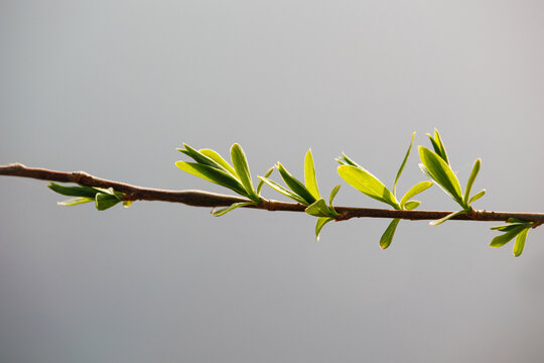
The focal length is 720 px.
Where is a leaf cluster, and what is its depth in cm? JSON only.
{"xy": [90, 196], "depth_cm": 18.2}
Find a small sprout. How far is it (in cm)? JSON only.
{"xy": [381, 189], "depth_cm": 19.0}
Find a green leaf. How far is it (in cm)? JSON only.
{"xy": [213, 175], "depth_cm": 18.9}
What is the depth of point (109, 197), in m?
0.18
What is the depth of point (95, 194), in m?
0.18
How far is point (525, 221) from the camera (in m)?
0.18
